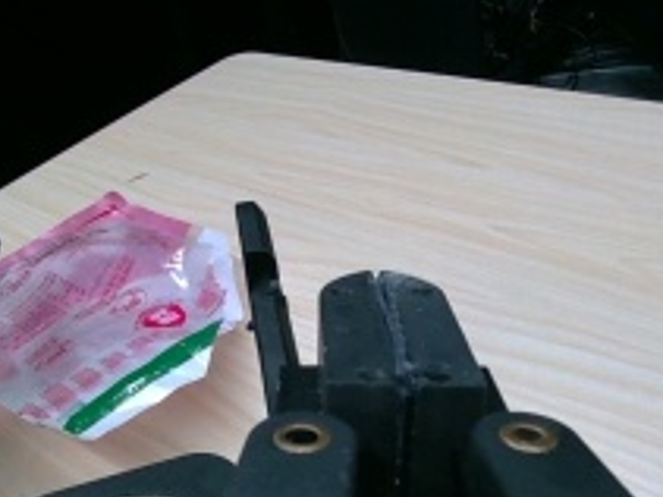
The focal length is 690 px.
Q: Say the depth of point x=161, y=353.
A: 28.3cm
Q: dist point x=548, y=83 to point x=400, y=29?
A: 49.8cm
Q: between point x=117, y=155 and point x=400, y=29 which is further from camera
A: point x=400, y=29
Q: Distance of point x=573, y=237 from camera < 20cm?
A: no
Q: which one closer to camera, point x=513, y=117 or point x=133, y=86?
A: point x=513, y=117
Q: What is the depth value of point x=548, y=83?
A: 186.6cm
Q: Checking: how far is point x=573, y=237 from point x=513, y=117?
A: 14.6cm
